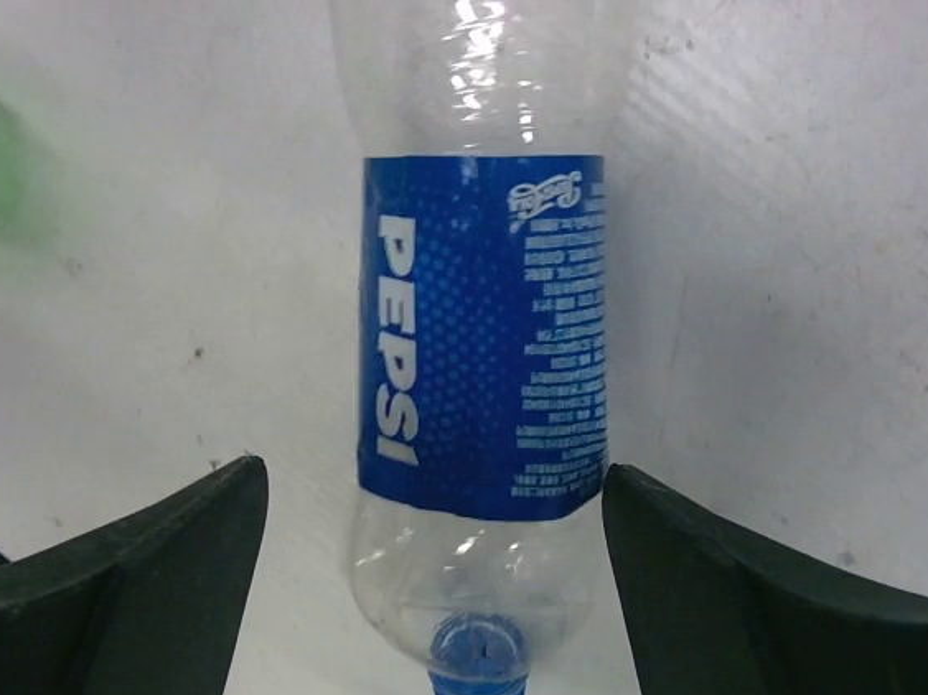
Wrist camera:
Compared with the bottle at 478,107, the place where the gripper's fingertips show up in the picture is lower.
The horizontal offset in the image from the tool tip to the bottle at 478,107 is 1.1 centimeters to the right.
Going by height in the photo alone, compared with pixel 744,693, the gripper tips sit higher.
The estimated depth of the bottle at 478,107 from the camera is 16.8 centimeters.
